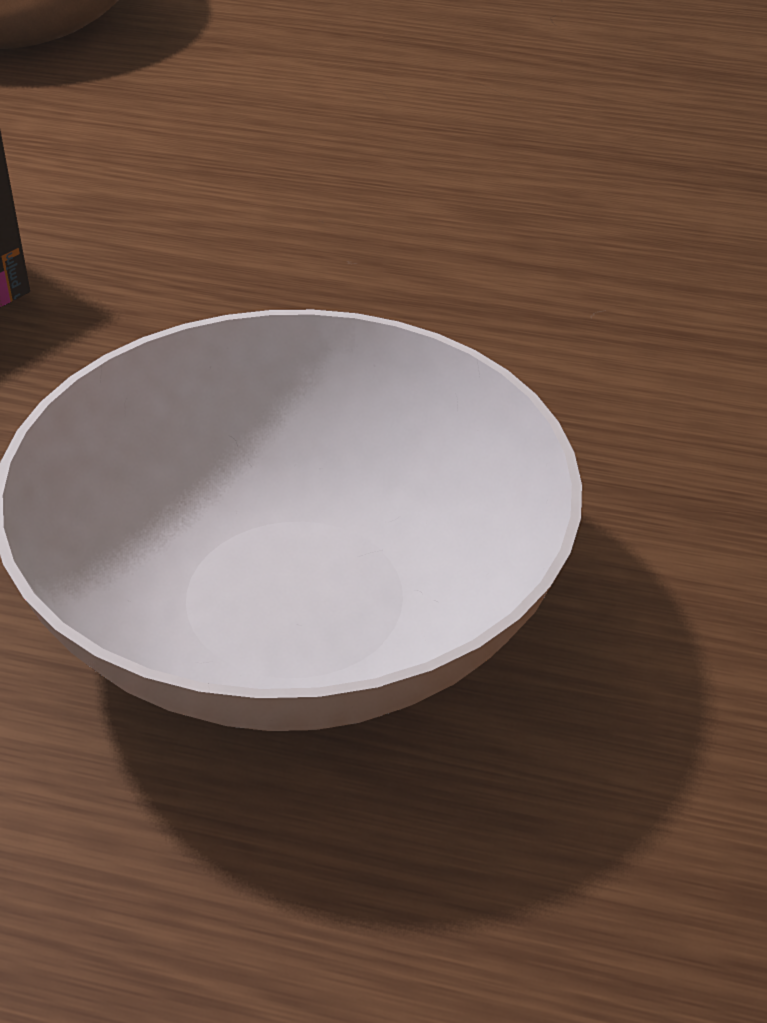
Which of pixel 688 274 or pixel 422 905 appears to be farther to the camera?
pixel 688 274

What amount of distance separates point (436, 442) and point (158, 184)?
0.256 meters

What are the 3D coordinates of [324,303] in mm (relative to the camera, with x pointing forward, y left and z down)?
(572, 25, -88)

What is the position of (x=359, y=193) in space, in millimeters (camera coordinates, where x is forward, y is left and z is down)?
(641, 12, -150)

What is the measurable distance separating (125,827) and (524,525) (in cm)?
15.1

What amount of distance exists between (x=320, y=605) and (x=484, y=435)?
0.079 metres

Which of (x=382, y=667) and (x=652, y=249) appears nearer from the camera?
(x=382, y=667)

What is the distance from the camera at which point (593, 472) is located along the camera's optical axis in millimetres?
494

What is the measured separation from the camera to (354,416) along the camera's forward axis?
47.5 centimetres

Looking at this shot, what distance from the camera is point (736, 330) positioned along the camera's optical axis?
563 mm

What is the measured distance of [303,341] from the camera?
0.471m

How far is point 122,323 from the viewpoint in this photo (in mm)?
559

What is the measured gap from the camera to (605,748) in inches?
15.79

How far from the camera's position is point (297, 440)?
18.75 inches

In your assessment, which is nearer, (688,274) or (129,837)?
(129,837)

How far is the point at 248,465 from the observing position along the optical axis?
47.3cm

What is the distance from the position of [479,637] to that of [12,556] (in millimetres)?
131
